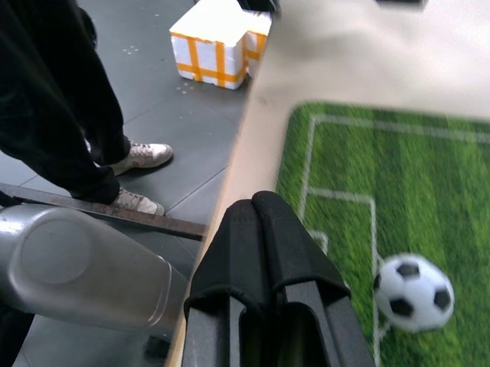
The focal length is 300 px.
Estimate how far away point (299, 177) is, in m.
0.15
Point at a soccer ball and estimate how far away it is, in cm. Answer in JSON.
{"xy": [413, 292], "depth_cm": 10.0}
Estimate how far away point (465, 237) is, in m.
0.13
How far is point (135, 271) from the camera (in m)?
0.34
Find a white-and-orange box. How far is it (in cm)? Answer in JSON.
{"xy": [218, 46], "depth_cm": 95.1}
